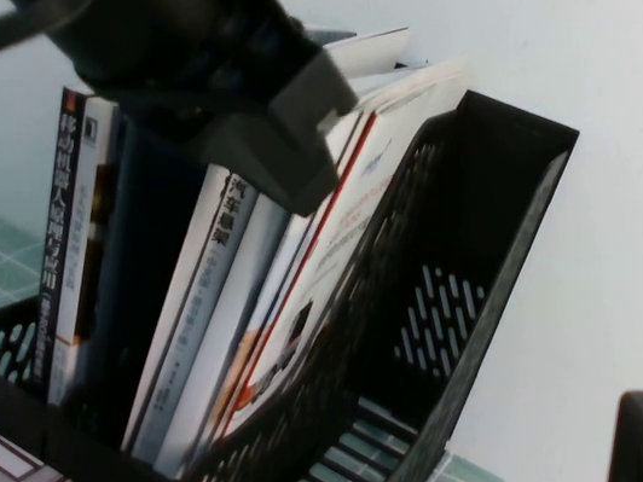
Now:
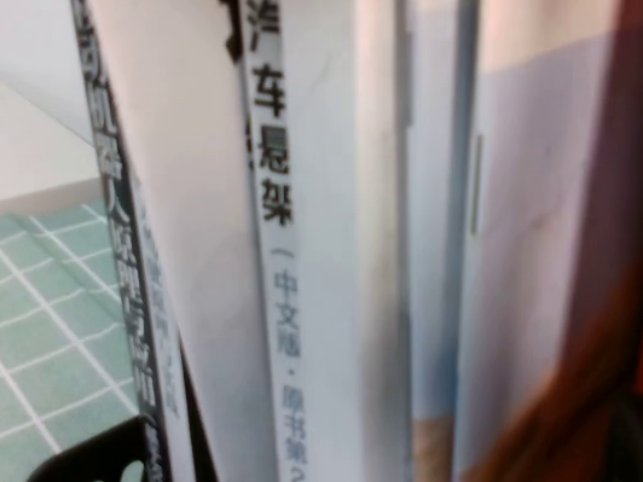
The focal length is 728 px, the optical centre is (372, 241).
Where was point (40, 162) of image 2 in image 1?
out of view
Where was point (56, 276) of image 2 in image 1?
out of view
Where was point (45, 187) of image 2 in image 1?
out of view
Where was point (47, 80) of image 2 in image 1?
out of view
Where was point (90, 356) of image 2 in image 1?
out of view
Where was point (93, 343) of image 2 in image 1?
out of view
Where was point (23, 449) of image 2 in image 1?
out of view
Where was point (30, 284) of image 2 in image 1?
out of view
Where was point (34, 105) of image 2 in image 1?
out of view
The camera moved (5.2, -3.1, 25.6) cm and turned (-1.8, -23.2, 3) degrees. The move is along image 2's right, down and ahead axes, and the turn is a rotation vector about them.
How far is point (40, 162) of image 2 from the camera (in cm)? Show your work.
In image 1: out of view, so can't triangulate
Depth by eye ≈ 70.0 cm
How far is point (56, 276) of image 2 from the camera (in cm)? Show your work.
In image 1: out of view, so can't triangulate
Depth by eye ≈ 54.9 cm
